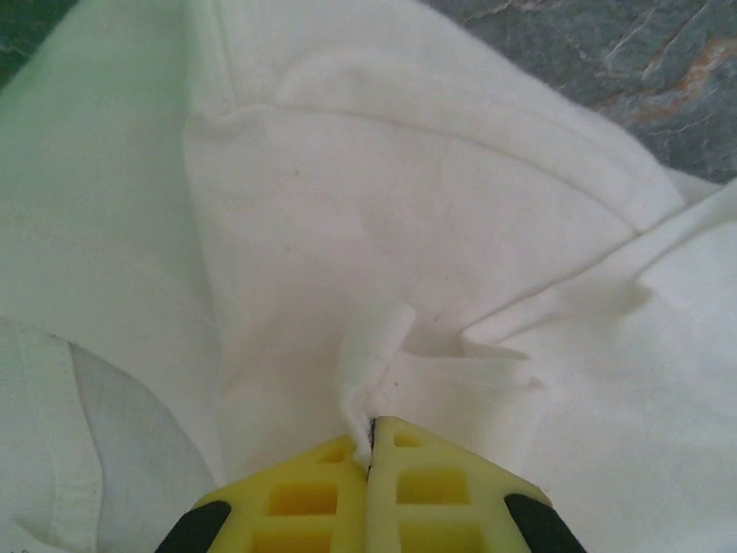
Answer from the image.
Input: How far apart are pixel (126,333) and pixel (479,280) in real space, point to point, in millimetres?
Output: about 91mm
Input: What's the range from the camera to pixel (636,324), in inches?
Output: about 5.2in
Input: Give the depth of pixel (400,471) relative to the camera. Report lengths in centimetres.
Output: about 7.1cm
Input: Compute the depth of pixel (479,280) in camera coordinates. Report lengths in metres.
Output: about 0.125m
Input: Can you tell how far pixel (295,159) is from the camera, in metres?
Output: about 0.109m
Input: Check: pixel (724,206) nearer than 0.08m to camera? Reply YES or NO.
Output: NO
